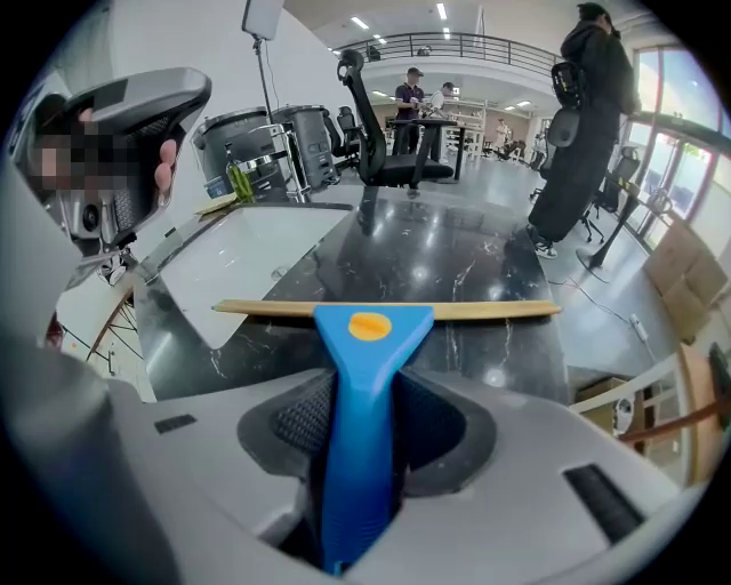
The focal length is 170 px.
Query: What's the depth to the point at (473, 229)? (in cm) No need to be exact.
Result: 22
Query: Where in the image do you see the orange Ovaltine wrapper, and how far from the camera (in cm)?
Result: Orange Ovaltine wrapper not found.
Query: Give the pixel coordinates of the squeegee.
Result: (368, 344)
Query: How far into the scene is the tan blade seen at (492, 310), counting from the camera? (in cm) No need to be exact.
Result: 12
